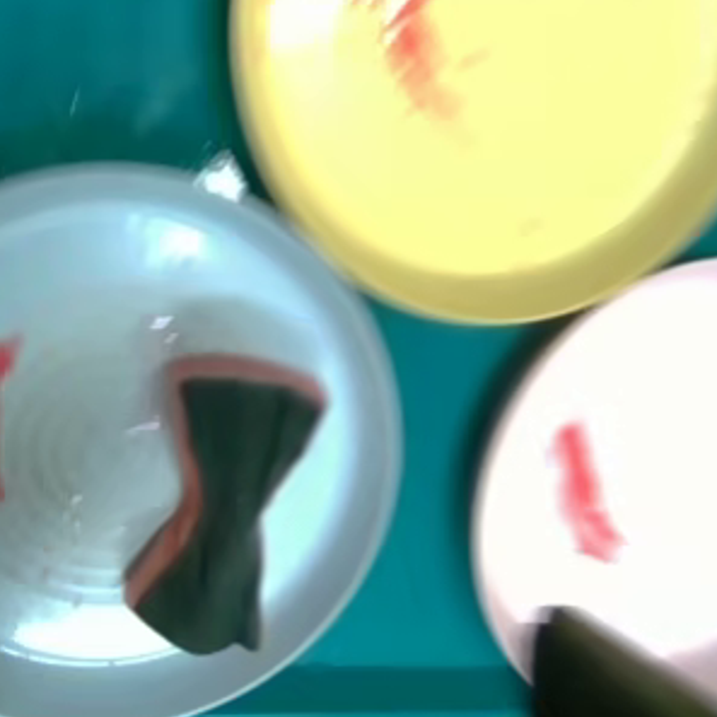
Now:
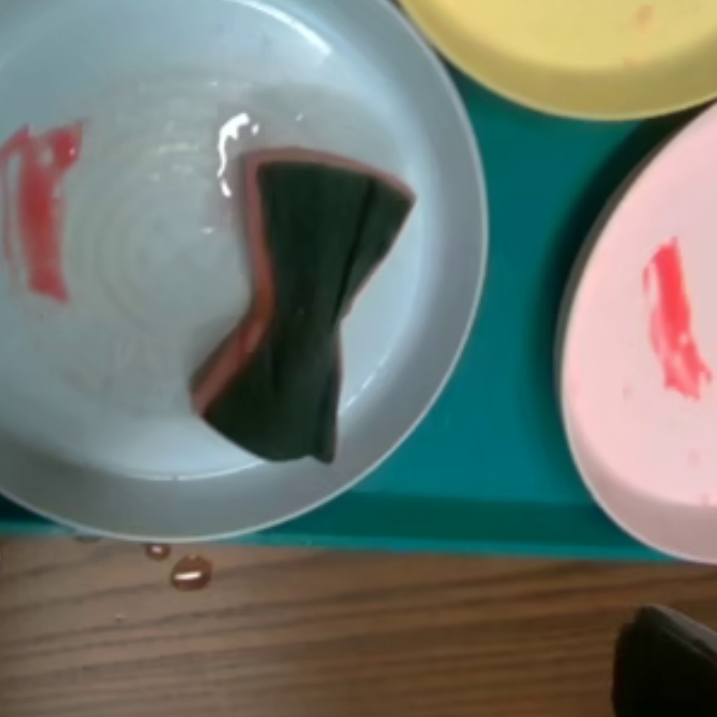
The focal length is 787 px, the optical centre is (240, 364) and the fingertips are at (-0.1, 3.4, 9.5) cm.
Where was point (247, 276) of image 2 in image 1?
[176, 471]
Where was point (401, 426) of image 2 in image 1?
[325, 609]
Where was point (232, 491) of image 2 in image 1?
[167, 675]
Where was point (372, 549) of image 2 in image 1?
out of view
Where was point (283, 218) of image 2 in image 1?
[205, 424]
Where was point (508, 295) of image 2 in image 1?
[424, 474]
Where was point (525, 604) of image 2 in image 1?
out of view
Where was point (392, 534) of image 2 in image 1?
[327, 709]
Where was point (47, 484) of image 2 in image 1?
out of view
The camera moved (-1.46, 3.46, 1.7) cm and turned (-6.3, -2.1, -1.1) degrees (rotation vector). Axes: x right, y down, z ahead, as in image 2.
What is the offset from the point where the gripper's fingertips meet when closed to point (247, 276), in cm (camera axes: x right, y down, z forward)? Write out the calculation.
In image 1: (176, 471)
Lens distortion: small
Without the rotation = (176, 471) rotated by (6.3, 2.1, 1.1) degrees = (204, 383)
Disparity in y = 383 - 276 = 107 px
Pixels from centre = 383 - 364 = 19 px
Depth = (focal length * move down - pixels from centre * move ahead) / disparity = (787 * 3.46 - 19 * 1.7) / 107 = (2723.02 - 32.3) / 107 = 2690.72 / 107 = 25.1 cm
Right of the camera = (x - centre x) * depth / focal length = (247 - 240) * 25.1 / 787 = 0.2 cm
Down from the camera = (y - centre y) * depth / focal length = (276 - 364) * 25.1 / 787 = -2.8 cm
From the fingertips = (right, down, depth) - fingertips = (0.2, -2.8, 25.1) - (-0.1, 3.4, 9.5) = (0.3, -6.2, 15.6) cm
Is that point where the fingertips would close? no
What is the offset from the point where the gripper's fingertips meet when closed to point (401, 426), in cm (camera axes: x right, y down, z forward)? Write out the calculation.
In image 1: (325, 609)
Lens distortion: small
Without the rotation = (325, 609) rotated by (6.3, 2.1, 1.1) degrees = (348, 520)
Disparity in y = 520 - 426 = 94 px
Pixels from centre = 520 - 364 = 156 px
Depth = (focal length * move down - pixels from centre * move ahead) / disparity = (787 * 3.46 - 156 * 1.7) / 94 = (2723.02 - 265.2) / 94 = 2457.82 / 94 = 26.1 cm
Right of the camera = (x - centre x) * depth / focal length = (401 - 240) * 26.1 / 787 = 5.3 cm
Down from the camera = (y - centre y) * depth / focal length = (426 - 364) * 26.1 / 787 = 2.1 cm
From the fingertips = (right, down, depth) - fingertips = (5.3, 2.1, 26.1) - (-0.1, 3.4, 9.5) = (5.4, -1.3, 16.6) cm
Is that point where the fingertips would close? no
